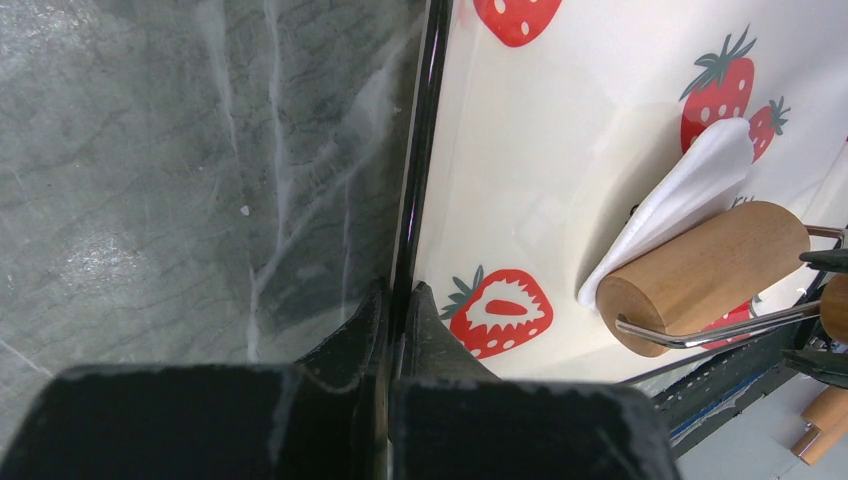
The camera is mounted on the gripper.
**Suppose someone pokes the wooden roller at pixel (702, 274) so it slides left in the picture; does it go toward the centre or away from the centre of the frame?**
toward the centre

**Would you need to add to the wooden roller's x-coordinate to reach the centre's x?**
no

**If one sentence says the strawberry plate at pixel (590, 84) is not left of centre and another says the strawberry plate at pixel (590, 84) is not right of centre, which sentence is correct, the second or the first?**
the first

